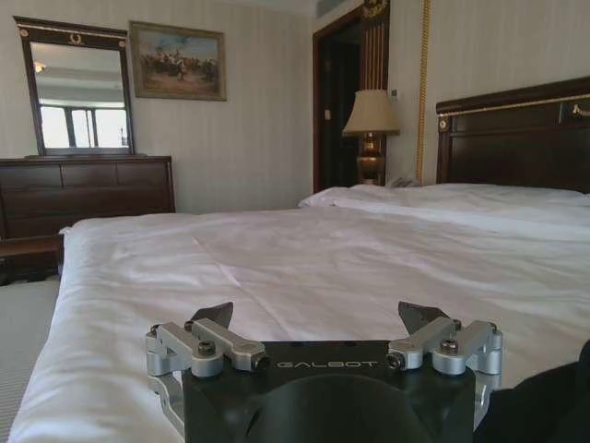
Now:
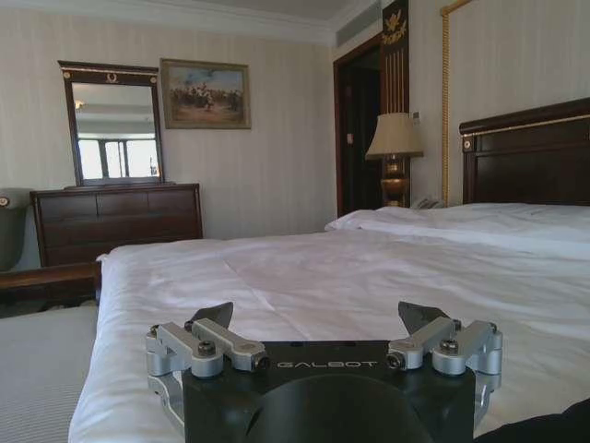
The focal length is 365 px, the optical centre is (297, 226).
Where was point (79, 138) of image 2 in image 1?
[41, 105]
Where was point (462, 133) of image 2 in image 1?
[438, 112]
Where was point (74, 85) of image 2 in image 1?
[33, 45]
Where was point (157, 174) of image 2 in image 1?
[127, 146]
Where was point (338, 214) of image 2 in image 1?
[314, 191]
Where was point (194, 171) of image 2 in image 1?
[166, 143]
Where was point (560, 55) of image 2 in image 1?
[537, 37]
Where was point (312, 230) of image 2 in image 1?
[286, 206]
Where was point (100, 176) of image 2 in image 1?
[64, 146]
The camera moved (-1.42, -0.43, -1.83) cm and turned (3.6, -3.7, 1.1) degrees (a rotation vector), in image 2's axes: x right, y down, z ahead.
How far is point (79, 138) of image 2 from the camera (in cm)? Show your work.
In image 1: (41, 105)
Lens distortion: small
Corrected for the turn = (41, 105) rotated by (-3.6, 3.7, -1.1) degrees = (77, 139)
Shift in x = 77 - 79 = -2 px, too small to triangulate
Depth ≈ 295.9 cm
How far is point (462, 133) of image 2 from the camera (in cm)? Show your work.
In image 1: (438, 112)
Lens distortion: small
Corrected for the turn = (438, 112) rotated by (-3.6, 3.7, -1.1) degrees = (461, 131)
Shift in y = 131 - 133 = -2 px, too small to triangulate
Depth ≈ 235.2 cm
